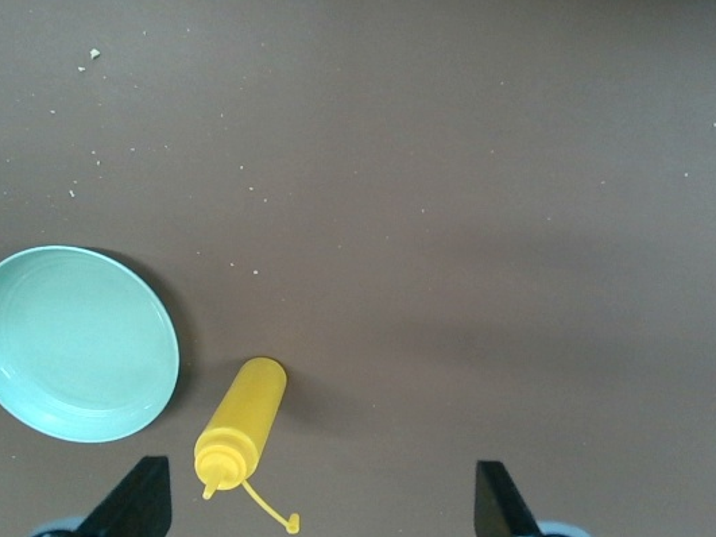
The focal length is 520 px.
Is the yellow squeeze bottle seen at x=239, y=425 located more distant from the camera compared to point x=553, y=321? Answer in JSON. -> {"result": false}
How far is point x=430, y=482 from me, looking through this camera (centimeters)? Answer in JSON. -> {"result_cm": 53.7}
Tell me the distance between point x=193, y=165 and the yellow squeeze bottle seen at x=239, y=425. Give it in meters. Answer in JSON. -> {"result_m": 0.229}
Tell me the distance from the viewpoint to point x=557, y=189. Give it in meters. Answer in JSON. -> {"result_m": 0.459}
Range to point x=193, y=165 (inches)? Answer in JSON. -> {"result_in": 18.2}
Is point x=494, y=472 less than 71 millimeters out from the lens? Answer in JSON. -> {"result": false}
